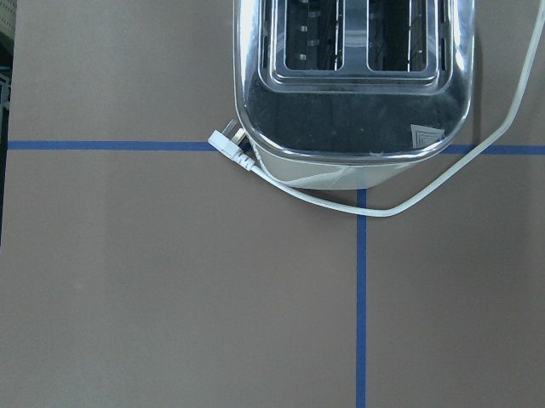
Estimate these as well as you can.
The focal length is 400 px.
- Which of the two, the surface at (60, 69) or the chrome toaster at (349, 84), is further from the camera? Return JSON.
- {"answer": "surface at (60, 69)"}
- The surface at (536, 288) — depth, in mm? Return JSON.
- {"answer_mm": 411}
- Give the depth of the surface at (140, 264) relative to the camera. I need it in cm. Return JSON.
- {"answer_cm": 43.2}
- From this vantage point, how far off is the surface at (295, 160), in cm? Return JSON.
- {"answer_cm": 25.8}
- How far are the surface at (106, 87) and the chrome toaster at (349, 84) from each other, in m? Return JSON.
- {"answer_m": 0.314}
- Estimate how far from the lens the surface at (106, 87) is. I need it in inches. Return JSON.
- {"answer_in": 17.6}
